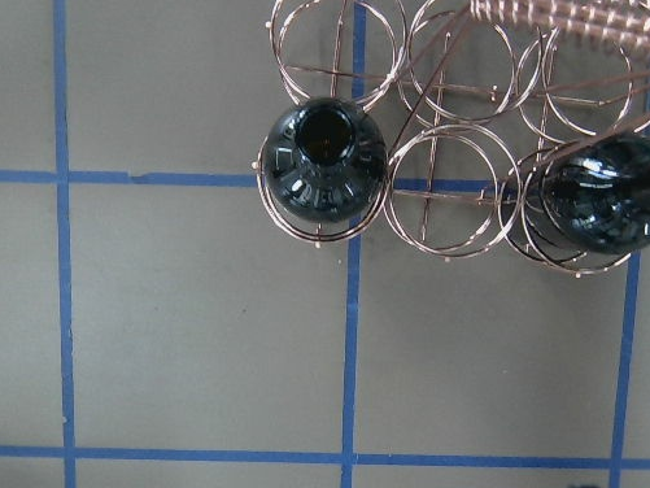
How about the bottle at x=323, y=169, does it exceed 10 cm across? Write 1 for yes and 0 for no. 0
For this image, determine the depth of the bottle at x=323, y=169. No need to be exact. Approx. 10 in
